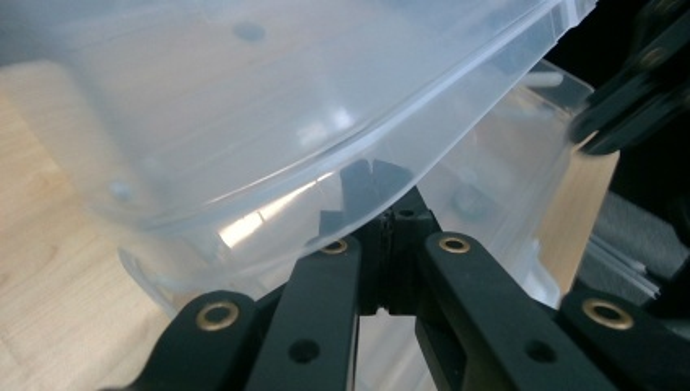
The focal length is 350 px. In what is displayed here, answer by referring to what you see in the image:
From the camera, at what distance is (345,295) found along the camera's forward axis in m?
0.063

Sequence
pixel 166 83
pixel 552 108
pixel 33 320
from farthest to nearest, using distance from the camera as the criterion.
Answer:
pixel 552 108 → pixel 166 83 → pixel 33 320

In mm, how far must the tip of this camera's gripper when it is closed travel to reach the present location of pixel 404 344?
217

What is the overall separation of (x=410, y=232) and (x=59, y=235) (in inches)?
12.53

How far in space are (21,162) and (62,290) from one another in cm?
14.2

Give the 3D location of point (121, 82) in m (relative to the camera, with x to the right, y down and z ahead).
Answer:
(-0.197, -0.100, 0.309)

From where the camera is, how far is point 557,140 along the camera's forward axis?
48.8 cm

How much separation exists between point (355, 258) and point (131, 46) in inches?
13.72

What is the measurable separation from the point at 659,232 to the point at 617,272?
0.337 meters

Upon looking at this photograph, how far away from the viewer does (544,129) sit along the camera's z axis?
0.497 metres

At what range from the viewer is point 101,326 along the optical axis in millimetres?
250

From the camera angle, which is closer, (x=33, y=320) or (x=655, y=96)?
(x=655, y=96)

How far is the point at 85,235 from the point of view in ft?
0.943

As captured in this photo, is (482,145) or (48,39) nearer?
(48,39)

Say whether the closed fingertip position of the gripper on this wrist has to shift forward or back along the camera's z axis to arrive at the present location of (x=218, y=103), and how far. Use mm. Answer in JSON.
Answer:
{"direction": "forward", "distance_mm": 197}

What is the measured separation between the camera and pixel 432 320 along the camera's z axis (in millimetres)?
79

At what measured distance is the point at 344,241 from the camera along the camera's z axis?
3.22 inches

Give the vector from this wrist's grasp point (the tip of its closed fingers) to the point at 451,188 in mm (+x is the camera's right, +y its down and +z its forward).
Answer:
(114, -4, 286)

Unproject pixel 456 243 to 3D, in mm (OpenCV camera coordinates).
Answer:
(25, 11, 79)

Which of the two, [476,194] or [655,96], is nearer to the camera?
[655,96]

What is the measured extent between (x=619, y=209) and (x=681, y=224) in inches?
47.12

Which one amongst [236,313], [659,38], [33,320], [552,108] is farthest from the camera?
[552,108]

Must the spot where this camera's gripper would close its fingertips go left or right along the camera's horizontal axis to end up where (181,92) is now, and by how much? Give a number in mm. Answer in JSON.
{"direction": "left", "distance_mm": 147}

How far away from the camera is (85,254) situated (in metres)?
0.278

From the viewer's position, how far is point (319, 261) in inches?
2.91

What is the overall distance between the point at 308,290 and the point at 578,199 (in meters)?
0.460

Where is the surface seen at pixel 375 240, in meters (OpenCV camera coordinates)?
(0.007, 0.011, 0.086)
